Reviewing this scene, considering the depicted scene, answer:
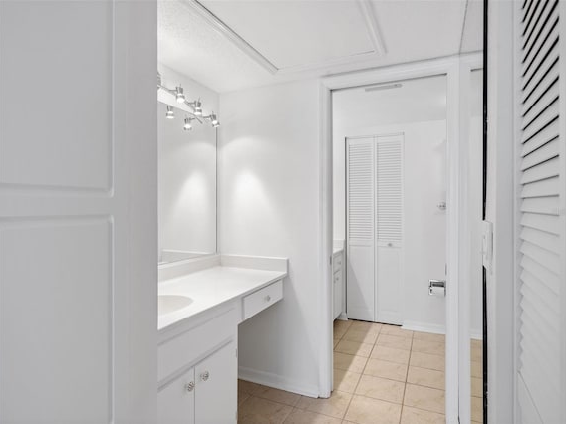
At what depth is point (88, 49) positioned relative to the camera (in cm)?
82

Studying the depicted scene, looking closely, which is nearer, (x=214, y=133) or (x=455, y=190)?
(x=455, y=190)

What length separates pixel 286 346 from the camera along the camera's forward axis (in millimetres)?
2599

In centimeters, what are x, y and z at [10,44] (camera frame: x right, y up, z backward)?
(-51, 32, -65)

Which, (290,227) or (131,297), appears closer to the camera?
(131,297)

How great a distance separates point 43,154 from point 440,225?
3.66 metres

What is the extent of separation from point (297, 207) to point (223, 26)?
4.12ft

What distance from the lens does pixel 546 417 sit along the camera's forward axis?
0.57m

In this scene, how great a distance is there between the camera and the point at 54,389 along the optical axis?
751mm

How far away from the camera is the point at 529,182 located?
0.71 metres

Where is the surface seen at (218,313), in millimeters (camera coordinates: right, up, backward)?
(-329, -516, -1805)

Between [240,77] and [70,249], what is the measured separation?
2.00 metres

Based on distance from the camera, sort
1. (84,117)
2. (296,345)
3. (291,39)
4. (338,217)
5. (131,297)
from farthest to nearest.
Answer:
(338,217), (296,345), (291,39), (131,297), (84,117)

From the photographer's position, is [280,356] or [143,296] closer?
[143,296]

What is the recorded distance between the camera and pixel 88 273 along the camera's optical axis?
2.72 ft

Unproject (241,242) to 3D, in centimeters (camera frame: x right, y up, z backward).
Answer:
(-32, -23, -275)

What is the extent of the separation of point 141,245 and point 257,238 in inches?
67.1

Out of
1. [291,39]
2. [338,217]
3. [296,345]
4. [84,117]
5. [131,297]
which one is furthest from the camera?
[338,217]

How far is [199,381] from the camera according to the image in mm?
1674

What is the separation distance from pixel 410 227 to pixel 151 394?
132 inches

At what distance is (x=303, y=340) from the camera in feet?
8.36

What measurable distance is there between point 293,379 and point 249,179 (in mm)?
1499

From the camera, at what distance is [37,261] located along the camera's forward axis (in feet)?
2.33
